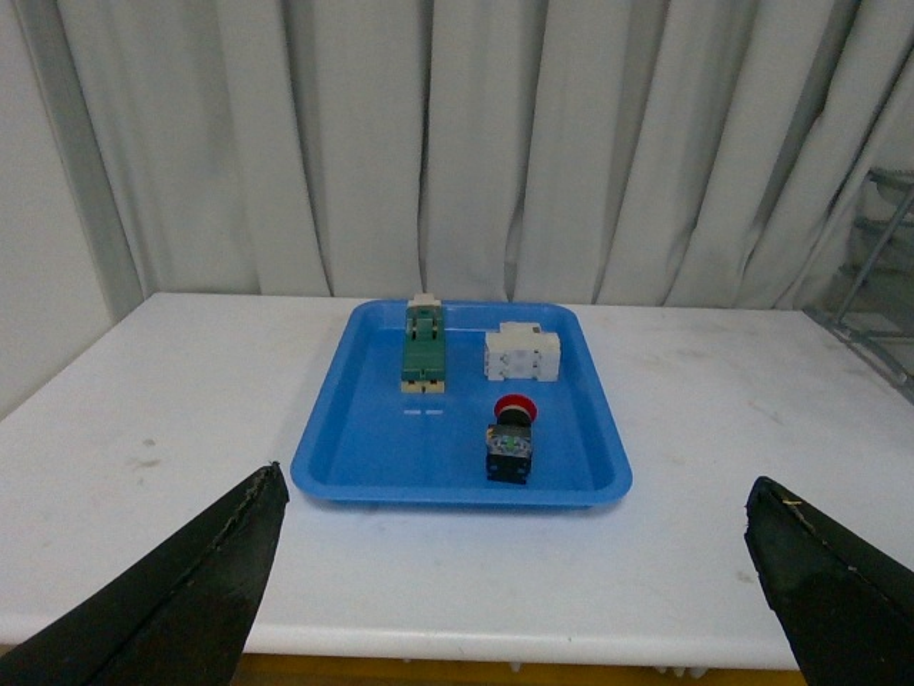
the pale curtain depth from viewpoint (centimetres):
64.1
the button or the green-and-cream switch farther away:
green-and-cream switch
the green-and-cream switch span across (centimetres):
4.1
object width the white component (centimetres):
7.7
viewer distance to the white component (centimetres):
58.3
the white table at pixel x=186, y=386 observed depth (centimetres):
58.8
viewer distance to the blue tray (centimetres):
51.5
